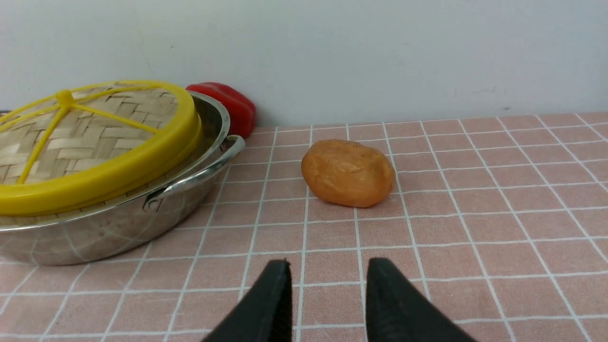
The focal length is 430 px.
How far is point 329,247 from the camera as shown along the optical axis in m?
0.37

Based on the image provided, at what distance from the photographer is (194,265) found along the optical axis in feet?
1.18

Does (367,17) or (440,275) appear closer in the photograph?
(440,275)

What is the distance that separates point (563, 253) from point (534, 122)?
253 mm

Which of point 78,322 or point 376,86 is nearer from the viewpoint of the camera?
point 78,322

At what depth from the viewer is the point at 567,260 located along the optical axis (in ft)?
1.10

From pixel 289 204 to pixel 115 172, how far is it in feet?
0.54

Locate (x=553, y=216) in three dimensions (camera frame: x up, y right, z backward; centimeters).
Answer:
(-3.3, 21.2, -38.2)

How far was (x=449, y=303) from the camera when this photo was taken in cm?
30.7

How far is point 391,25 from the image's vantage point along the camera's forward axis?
0.51 m

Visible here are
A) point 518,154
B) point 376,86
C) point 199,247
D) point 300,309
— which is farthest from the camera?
point 376,86

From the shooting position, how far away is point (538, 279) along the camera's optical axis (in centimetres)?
32.1

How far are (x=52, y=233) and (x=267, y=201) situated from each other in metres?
0.19

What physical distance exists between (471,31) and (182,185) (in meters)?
0.38

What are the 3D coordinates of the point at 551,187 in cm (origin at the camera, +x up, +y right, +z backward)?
(-0.9, 23.0, -41.8)

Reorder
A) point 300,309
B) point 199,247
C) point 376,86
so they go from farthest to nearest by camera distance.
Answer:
point 376,86, point 199,247, point 300,309

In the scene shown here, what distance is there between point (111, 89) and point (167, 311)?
0.23 metres

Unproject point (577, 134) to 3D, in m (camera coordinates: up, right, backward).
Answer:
(0.052, 0.310, -0.507)

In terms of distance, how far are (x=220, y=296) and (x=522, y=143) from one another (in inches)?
14.89

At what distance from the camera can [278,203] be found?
0.43m

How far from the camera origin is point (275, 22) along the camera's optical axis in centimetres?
51.2

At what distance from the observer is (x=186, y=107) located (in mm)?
399
